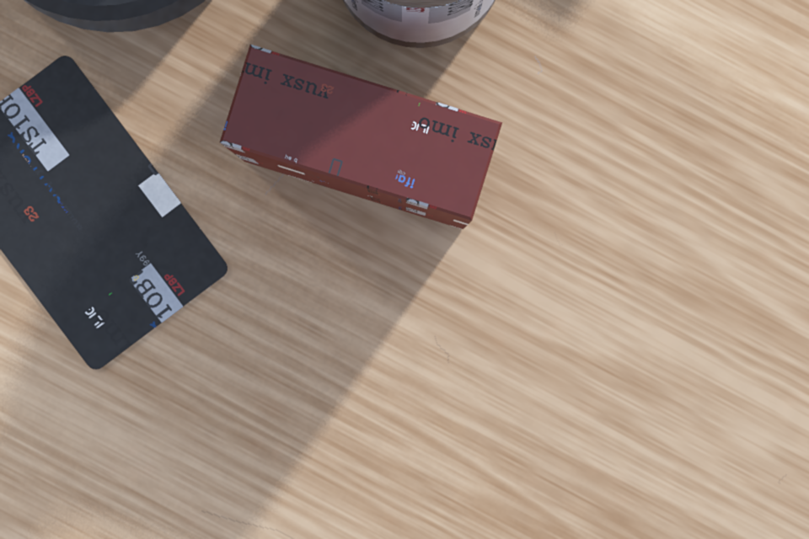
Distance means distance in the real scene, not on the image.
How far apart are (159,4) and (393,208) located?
97 mm

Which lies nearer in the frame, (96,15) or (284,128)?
(284,128)

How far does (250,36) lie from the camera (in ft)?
2.075

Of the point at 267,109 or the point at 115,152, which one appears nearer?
the point at 267,109

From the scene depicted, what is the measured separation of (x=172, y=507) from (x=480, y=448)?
9.9 cm

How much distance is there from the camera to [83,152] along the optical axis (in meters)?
0.631

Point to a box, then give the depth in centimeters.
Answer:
(360,137), 54.5 centimeters

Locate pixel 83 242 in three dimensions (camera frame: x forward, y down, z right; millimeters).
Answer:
(631, -9, -101)

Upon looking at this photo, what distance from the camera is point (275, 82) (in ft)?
1.788

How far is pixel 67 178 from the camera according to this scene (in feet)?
2.071

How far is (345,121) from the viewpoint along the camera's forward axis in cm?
54.5

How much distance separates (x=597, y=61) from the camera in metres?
0.632

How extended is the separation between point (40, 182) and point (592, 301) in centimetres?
17.7

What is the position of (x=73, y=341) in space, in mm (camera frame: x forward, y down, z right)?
(631, 23, -104)

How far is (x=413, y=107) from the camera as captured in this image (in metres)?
0.545

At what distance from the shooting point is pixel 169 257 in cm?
63.1

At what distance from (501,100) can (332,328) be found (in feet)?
0.293
